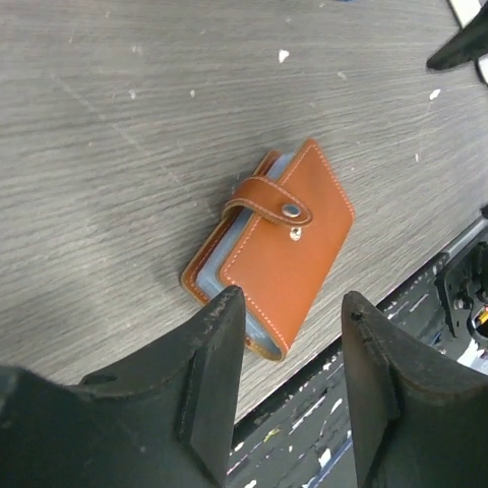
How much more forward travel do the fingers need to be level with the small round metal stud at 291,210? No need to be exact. Approx. 7 cm.
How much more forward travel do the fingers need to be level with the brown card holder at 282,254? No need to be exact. Approx. 6 cm.
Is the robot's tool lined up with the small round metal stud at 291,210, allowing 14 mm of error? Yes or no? no
